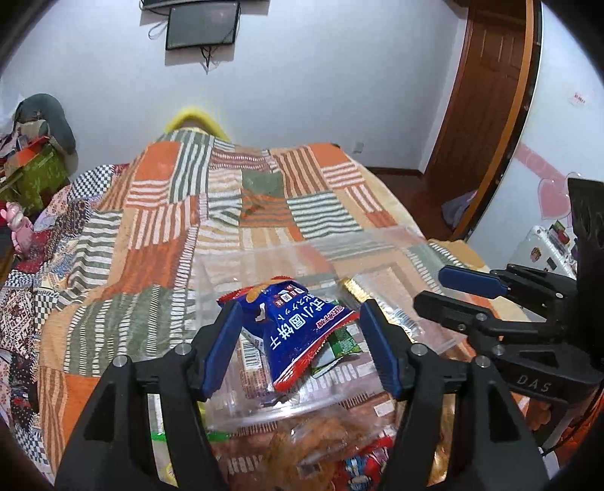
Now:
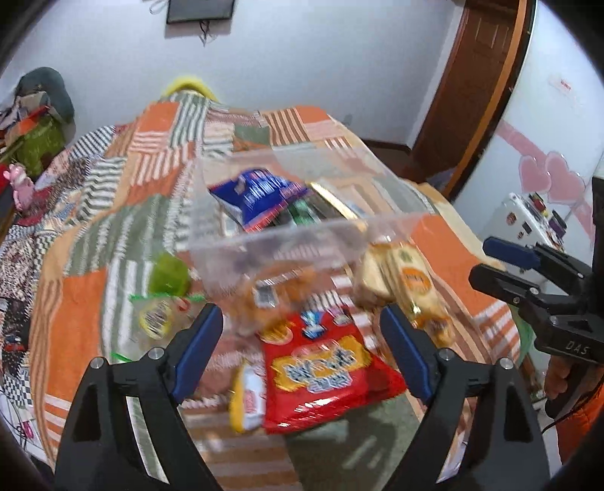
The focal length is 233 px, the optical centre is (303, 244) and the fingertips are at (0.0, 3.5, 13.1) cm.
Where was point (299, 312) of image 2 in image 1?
[343, 461]
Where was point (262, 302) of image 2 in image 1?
[306, 476]
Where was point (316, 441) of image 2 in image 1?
out of view
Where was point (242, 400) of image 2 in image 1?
out of view
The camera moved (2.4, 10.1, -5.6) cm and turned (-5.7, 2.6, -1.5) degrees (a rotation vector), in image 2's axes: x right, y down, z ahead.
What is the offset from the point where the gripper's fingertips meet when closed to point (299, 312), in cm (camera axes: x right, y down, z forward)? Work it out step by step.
Same point in image 1: (343, 461)
Lens distortion: too large to triangulate
Depth by eye ≈ 19.2 cm
Right of the camera ≈ -0.3 cm
Down from the camera ≈ 5.8 cm
Offset = (right, down, depth) - fingertips = (-0.3, 5.8, 19.2) - (0.0, 3.5, 13.1) = (-0.3, 2.3, 6.1) cm
Between the fingers? no
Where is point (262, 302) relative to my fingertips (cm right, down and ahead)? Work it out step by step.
Same point in image 1: (306, 476)
Lens distortion: too large to triangulate
Depth by eye ≈ 16.9 cm
Right of the camera ≈ -3.1 cm
Down from the camera ≈ 4.3 cm
Offset = (right, down, depth) - fingertips = (-3.1, 4.3, 16.9) - (0.0, 3.5, 13.1) = (-3.1, 0.8, 3.8) cm
Between the fingers? no
